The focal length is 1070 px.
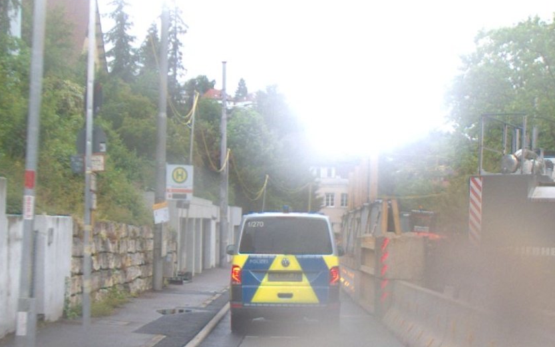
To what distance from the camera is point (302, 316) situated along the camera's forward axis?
16854 mm

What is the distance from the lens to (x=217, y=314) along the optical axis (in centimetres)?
2017

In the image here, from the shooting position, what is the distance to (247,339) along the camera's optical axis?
16.0 metres

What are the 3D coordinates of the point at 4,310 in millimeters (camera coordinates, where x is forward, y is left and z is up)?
(13833, 3545, -1689)

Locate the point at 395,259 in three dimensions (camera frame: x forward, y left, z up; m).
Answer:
(20.37, -2.24, -1.56)

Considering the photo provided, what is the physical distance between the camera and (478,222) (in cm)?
1970

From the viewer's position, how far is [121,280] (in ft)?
78.2

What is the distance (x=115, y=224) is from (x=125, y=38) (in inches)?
2075

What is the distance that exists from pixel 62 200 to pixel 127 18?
184 ft

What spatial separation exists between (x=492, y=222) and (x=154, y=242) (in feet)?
45.8

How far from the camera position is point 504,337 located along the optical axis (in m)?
10.2

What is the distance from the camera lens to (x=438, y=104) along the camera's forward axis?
164 feet

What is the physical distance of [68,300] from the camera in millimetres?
18036

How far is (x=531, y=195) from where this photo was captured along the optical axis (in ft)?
62.9

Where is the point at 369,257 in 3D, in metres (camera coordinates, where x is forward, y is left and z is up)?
(25.23, -2.15, -1.87)

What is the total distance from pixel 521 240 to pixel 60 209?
821 cm
